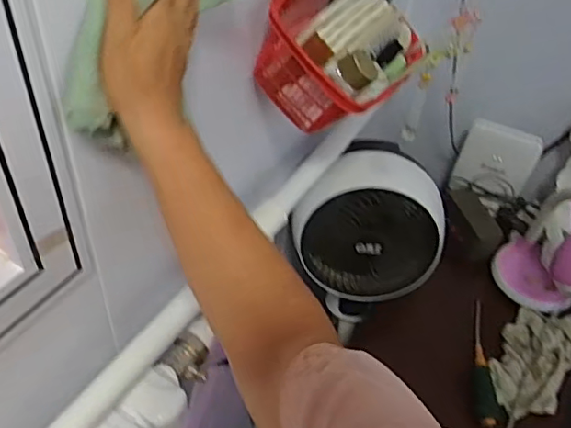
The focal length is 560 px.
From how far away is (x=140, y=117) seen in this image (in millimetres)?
406

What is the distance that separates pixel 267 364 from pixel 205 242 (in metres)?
0.106

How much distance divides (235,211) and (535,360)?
642 mm

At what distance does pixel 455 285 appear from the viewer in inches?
38.28

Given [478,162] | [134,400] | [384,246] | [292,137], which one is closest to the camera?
[134,400]

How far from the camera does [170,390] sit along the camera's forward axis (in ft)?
2.053

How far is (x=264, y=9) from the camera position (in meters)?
0.599

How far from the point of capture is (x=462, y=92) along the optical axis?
103.3cm

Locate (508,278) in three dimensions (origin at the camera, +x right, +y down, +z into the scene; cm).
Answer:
(38.6, 11.2, 97.8)

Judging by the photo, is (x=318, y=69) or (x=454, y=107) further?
(x=454, y=107)

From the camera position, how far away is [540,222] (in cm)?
104.1

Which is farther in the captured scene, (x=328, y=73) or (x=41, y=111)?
(x=328, y=73)

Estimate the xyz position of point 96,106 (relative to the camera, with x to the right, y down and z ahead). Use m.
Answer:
(-0.139, -0.079, 0.406)

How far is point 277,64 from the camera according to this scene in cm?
60.5

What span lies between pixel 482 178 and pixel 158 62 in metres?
0.857

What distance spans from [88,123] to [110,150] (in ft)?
0.175

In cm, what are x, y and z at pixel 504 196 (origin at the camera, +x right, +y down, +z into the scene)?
(43.1, -3.5, 110.7)

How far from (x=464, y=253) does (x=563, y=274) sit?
0.188 metres

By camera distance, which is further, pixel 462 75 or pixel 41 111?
pixel 462 75

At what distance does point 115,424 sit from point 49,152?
319 mm

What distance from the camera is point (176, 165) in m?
0.417

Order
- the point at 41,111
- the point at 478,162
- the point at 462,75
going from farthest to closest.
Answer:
the point at 478,162 > the point at 462,75 > the point at 41,111

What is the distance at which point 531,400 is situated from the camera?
2.764 feet
